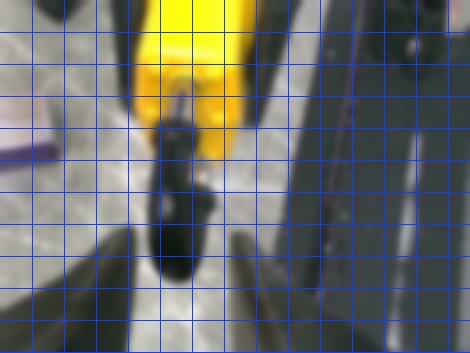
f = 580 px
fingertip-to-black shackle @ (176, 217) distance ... 3.2 cm
